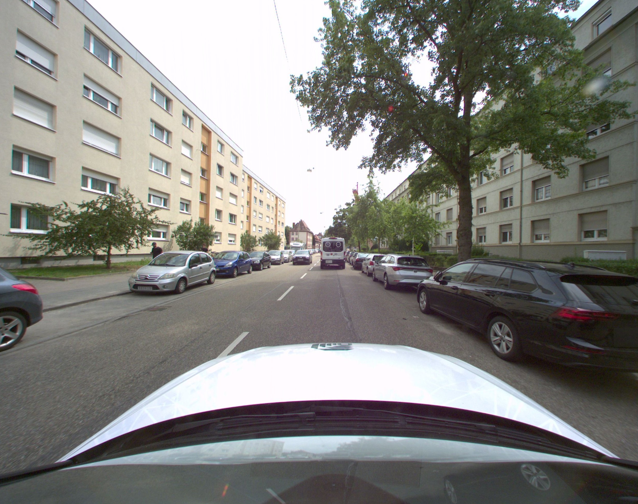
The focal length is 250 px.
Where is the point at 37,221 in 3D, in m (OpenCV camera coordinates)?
(-14.99, -1.62, 13.90)

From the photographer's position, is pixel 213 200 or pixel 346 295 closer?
pixel 346 295

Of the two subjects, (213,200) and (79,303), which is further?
(213,200)

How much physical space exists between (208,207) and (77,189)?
559 inches

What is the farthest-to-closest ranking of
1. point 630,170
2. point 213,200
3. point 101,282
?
point 213,200, point 630,170, point 101,282

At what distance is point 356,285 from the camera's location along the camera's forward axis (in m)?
10.7

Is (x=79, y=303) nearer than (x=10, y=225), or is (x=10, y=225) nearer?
(x=79, y=303)

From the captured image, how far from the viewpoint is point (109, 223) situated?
13.2 metres

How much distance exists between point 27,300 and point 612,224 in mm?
22752

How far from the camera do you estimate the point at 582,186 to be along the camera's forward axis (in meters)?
14.8

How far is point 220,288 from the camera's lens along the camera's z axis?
10535mm

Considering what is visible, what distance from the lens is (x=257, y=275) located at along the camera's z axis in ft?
52.6

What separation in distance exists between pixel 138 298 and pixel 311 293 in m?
5.48

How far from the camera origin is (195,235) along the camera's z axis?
22.8 meters

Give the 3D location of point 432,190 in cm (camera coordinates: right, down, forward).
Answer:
(849, -451, 1832)

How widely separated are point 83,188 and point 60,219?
3242 millimetres

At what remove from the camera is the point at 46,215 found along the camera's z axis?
1321cm

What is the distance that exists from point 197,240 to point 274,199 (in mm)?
42894

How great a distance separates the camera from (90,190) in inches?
636

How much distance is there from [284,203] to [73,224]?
59875 mm

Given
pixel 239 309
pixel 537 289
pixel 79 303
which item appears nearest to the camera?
pixel 537 289

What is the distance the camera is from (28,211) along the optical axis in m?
13.2

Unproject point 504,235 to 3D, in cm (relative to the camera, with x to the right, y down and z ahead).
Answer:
(1679, -149, 2187)
